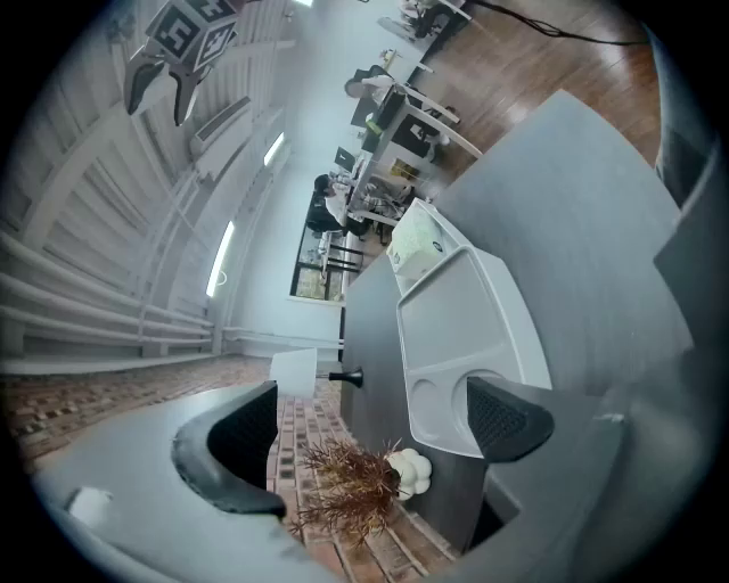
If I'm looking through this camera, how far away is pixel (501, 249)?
0.232 meters
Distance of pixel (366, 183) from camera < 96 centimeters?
no
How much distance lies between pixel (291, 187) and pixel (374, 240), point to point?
3.012 meters
